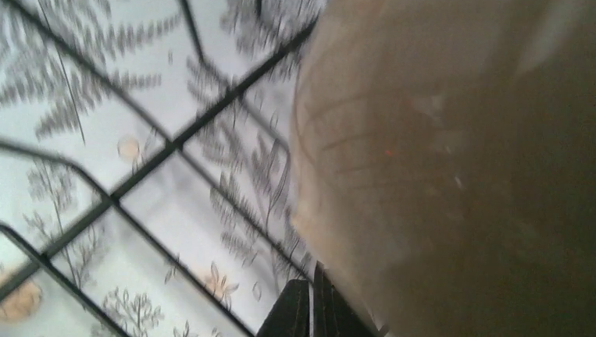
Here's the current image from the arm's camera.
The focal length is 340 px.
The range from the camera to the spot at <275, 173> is 14 cm.
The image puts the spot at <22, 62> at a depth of 13 cm.
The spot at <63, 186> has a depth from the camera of 13 cm.
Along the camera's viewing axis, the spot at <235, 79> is 14 cm out.
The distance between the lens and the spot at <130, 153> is 13 cm.
